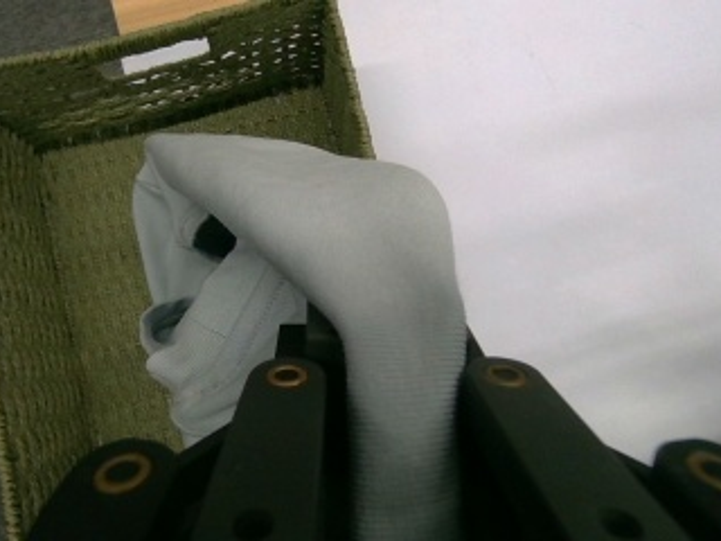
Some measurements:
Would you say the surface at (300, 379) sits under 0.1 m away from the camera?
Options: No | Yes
Yes
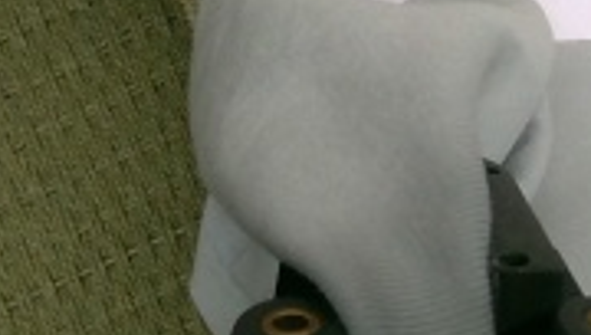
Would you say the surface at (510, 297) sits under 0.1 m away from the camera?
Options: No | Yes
Yes
